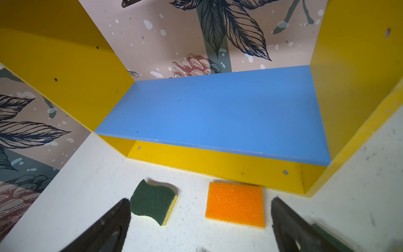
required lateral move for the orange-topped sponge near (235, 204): right
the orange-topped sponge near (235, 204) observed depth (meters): 0.289
